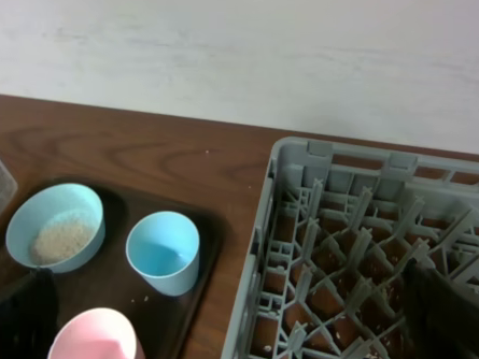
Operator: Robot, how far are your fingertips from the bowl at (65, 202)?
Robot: About 0.445 metres.
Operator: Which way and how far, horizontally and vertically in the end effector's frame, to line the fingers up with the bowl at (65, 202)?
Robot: Left by 0.221 metres / down by 0.172 metres.
